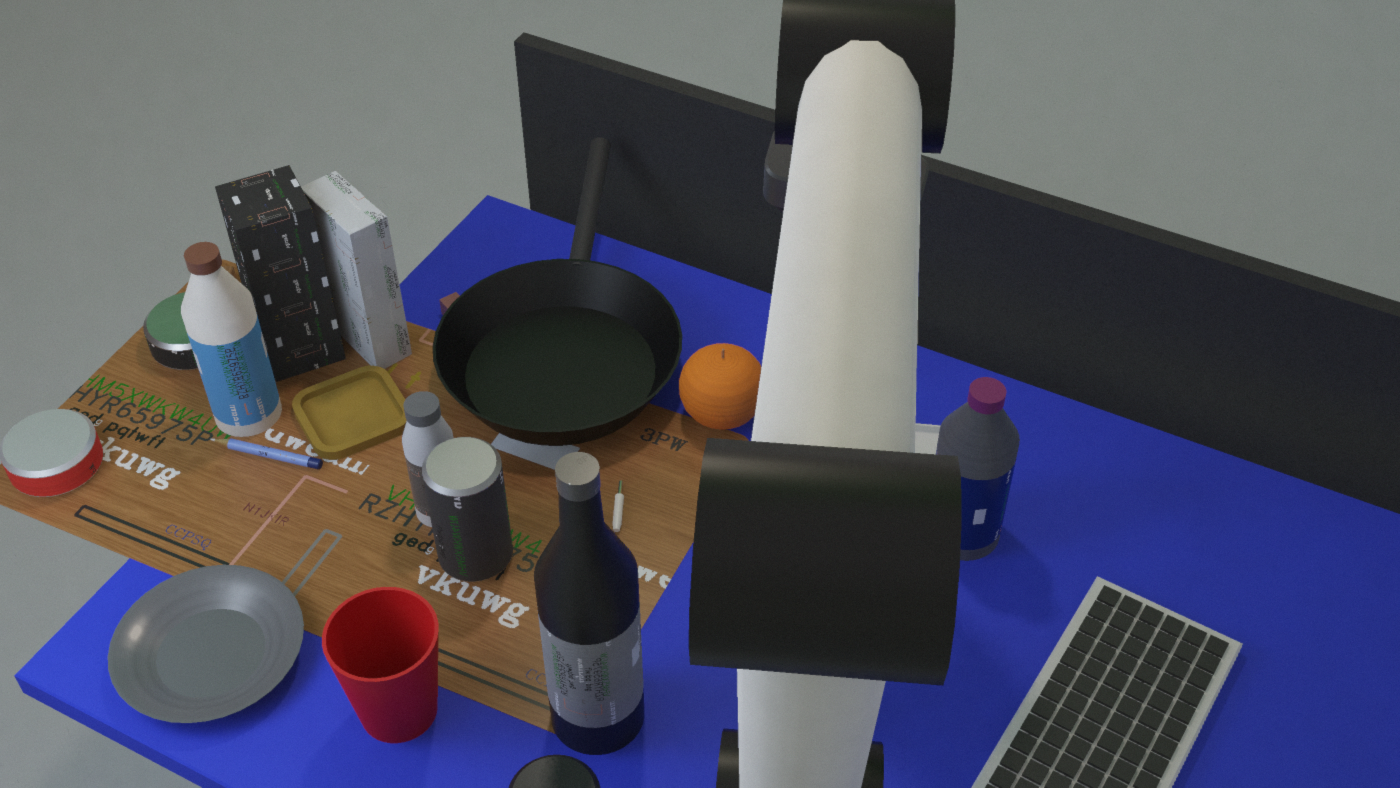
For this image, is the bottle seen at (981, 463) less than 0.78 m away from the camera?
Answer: no
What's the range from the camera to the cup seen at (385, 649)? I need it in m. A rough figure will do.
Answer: 1.3 m
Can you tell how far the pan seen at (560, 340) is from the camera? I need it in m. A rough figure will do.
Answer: 1.6 m
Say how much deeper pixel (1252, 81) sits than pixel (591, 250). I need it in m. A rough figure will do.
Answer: 1.6 m
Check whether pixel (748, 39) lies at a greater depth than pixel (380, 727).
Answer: yes
